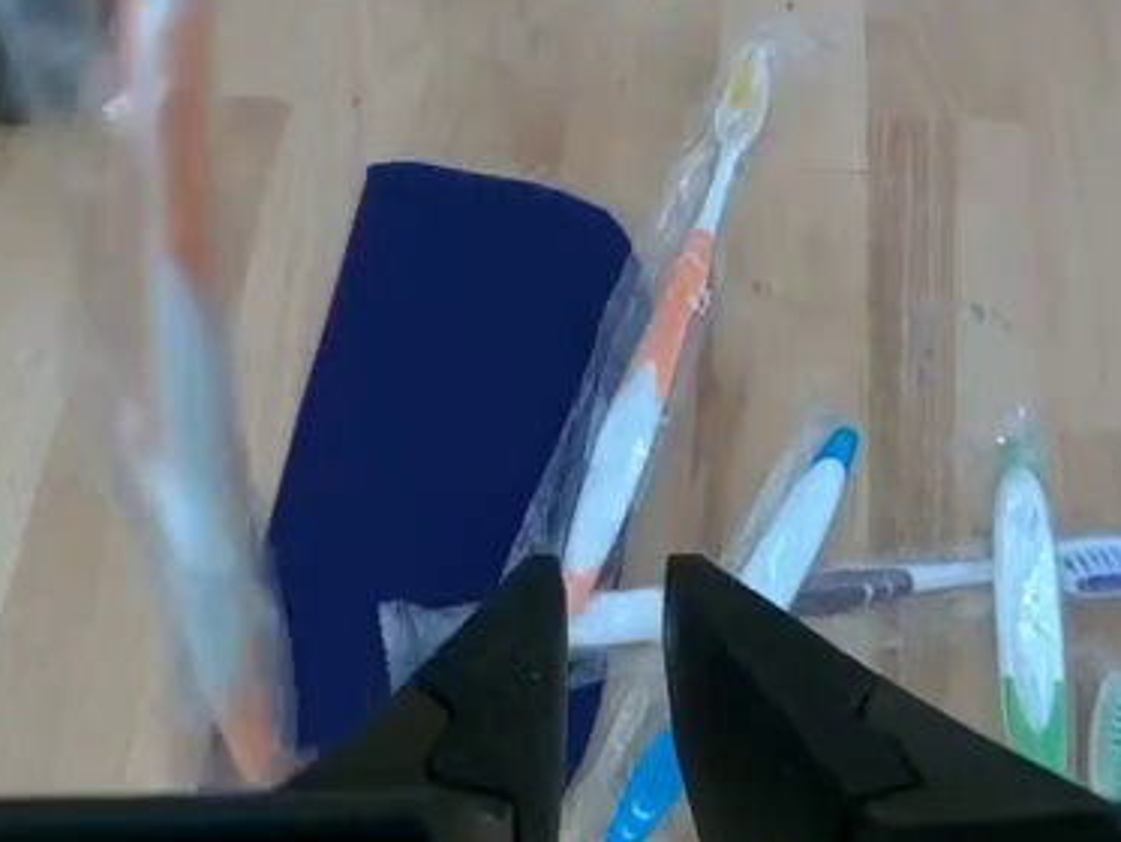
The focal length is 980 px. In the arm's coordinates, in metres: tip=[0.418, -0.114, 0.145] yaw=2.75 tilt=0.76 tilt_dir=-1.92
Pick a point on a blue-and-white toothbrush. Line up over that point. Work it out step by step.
Blue-and-white toothbrush: at (653, 780)
Going straight down, the gripper lands at: (584, 730)
Offset right in the picture ≈ 0.016 m
Offset up in the picture ≈ -0.013 m
Picture right, in the arm's axes = (cos(yaw), sin(yaw)) = (cos(2.75), sin(2.75)) = (-0.924, 0.382)
Picture up, in the arm's axes = (-sin(yaw), cos(yaw)) = (-0.382, -0.924)
Move = offset right × picture right + offset up × picture up = 0.016 × (-0.924, 0.382) + (-0.013) × (-0.382, -0.924) = (-0.010, 0.018) m
Goal = tip + move = (0.418, -0.114) + (-0.010, 0.018) = (0.408, -0.096) m
Length of the move = √((-0.010)² + 0.018²) = 0.021 m
Lined up before moving (within 0.02 m)? 0.021 ≥ 0.02, so no
